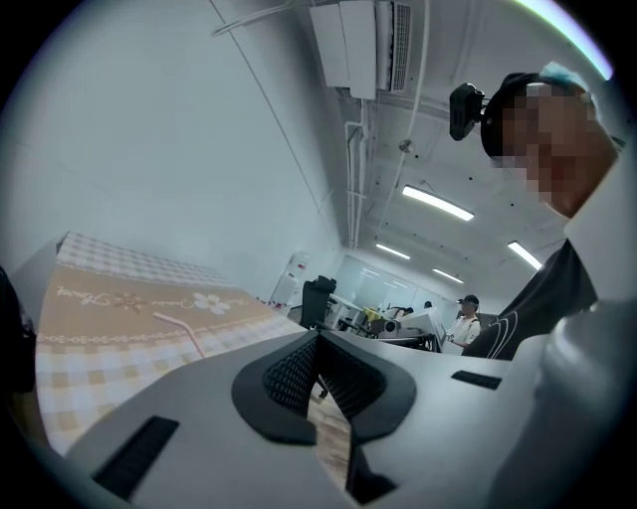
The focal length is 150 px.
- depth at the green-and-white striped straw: Not found.
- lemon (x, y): No lemon in this image.
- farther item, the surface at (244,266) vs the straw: The surface at (244,266).
